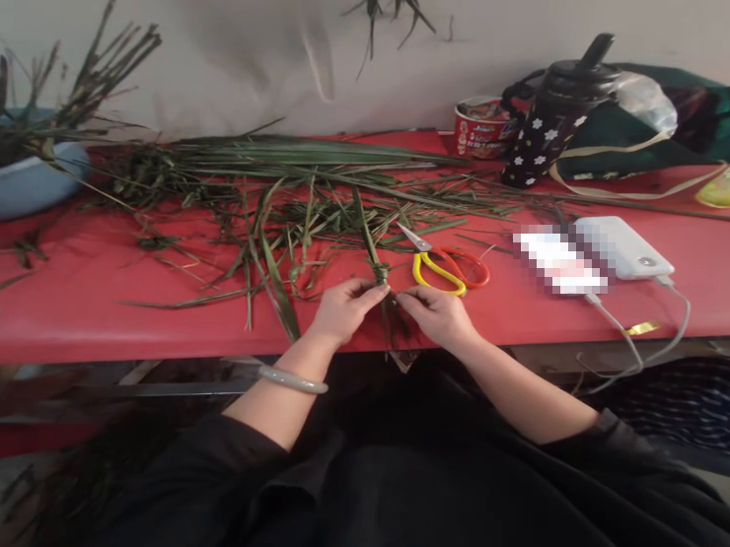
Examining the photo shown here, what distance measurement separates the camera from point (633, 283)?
419 mm

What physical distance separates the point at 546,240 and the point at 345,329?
350 mm

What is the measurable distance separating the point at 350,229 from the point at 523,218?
0.297 meters

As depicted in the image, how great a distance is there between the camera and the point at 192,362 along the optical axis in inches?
42.21

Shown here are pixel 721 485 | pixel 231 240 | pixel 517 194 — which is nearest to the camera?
pixel 231 240

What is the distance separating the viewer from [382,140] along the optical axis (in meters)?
0.714

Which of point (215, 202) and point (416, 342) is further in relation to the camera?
point (215, 202)

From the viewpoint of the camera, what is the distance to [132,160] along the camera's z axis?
58.3cm

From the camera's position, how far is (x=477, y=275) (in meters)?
0.434

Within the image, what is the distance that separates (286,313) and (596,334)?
388 mm

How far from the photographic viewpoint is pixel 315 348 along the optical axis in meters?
0.324

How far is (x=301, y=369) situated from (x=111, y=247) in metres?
0.424

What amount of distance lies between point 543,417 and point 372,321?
0.210 m

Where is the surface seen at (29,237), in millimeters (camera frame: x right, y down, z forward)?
(-564, -79, 542)

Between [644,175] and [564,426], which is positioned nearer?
[564,426]

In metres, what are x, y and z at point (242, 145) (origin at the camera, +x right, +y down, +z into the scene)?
(-0.249, -0.347, 0.654)

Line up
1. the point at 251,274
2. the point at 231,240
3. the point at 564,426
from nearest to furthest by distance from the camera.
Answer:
the point at 564,426 < the point at 251,274 < the point at 231,240

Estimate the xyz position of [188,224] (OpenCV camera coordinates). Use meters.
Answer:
(-0.301, -0.111, 0.545)

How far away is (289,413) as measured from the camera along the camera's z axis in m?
0.296

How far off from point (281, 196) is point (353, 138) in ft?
0.959

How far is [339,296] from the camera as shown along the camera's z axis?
0.349 metres

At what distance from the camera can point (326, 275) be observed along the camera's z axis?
1.480 ft

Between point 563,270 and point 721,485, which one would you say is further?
point 721,485
